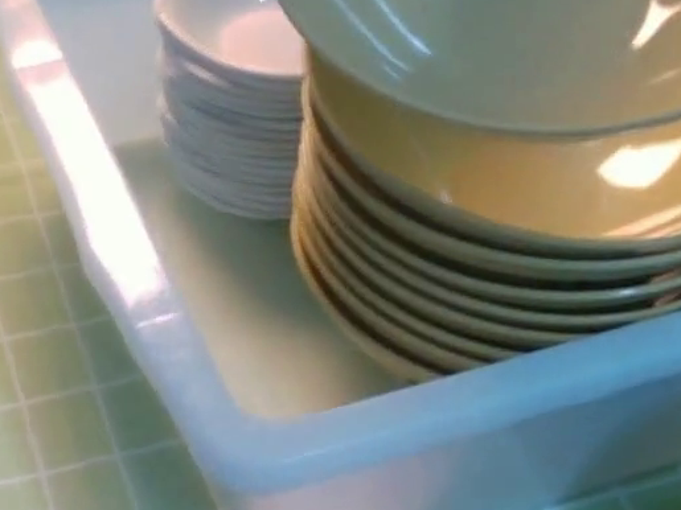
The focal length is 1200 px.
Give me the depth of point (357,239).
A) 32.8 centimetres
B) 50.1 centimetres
B
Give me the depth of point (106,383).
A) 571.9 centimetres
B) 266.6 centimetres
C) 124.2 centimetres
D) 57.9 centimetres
D
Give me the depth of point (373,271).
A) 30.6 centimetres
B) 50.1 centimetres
B
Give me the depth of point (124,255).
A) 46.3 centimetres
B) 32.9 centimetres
A
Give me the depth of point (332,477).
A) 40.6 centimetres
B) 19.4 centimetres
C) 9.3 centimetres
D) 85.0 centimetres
A
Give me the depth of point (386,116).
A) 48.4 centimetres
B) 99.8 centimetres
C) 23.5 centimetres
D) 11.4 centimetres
A
